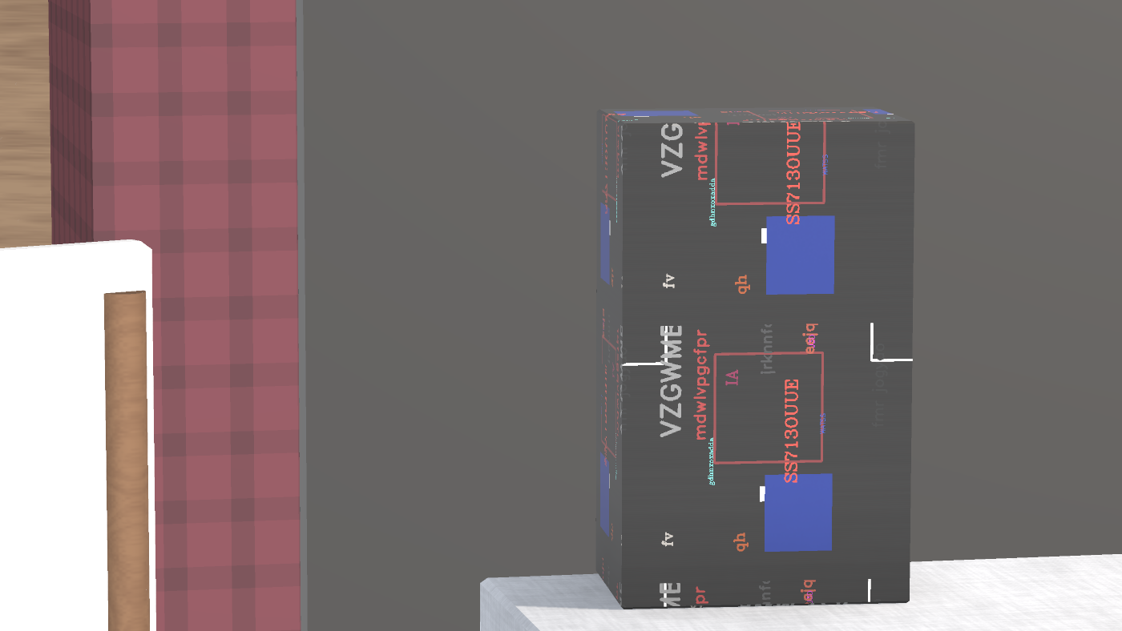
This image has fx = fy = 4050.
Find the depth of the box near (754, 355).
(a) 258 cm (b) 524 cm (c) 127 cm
c
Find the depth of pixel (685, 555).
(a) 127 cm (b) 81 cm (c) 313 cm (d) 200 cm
a
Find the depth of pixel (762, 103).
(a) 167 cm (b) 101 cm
a
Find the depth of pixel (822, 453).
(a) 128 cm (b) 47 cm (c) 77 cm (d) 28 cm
a
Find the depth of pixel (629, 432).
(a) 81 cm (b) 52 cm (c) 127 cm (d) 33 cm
c
